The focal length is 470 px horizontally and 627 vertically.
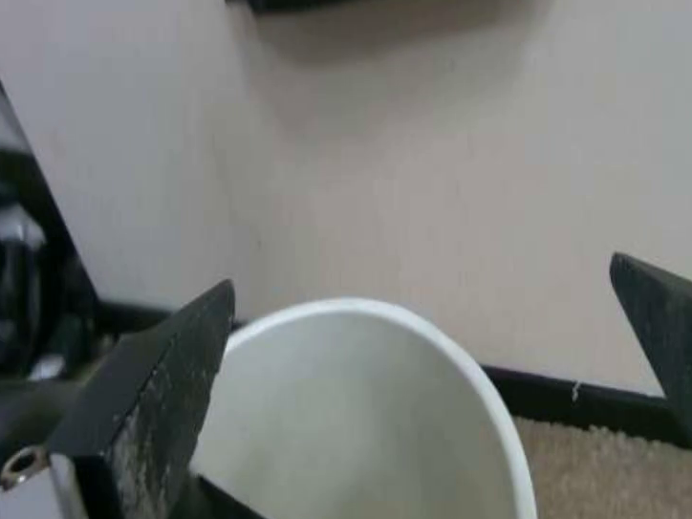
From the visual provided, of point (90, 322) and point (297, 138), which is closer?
point (297, 138)

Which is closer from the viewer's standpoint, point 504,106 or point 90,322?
point 504,106

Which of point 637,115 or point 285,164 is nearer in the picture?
point 637,115

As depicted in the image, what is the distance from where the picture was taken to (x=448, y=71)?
17.62 inches

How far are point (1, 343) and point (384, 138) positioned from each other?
0.58 m

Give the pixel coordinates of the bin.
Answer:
(358,433)

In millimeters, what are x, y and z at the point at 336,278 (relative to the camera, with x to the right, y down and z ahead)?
(-11, 19, 659)

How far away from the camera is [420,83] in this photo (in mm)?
466

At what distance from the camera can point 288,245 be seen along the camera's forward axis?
65.7 cm

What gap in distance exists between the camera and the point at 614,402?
20.73 inches

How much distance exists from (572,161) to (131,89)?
530 mm

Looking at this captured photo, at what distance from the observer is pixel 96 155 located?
2.277 ft

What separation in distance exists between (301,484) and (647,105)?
403mm

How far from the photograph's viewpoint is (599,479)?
499 millimetres

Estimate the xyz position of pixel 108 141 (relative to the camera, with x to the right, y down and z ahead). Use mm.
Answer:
(-328, -124, 671)

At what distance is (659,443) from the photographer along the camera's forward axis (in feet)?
1.66

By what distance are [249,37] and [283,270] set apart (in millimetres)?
263

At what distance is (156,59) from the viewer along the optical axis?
0.57m
